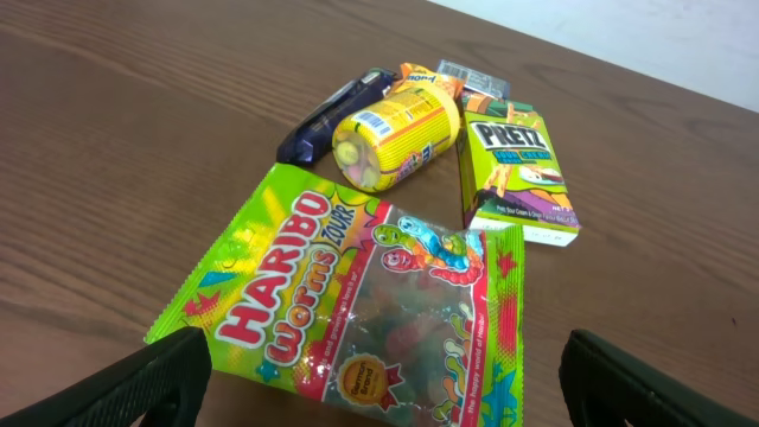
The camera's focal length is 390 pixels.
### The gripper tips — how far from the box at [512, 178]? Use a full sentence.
The box at [512, 178] is located 221 millimetres from the end effector's fingertips.

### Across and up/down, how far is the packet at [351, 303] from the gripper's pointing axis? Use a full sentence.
To center the packet at [351, 303] on the tool axis, the gripper moves 16 millimetres to the left and 62 millimetres down.

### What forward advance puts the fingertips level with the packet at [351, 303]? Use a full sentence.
Moving straight along its axis, the tool tip reaches the level of the packet at [351, 303] after 95 millimetres.

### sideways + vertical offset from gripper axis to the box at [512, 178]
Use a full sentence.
To line the gripper up with the box at [512, 178] in its own frame, it should move 96 millimetres to the right and 29 millimetres down.

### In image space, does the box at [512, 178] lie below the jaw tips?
No.

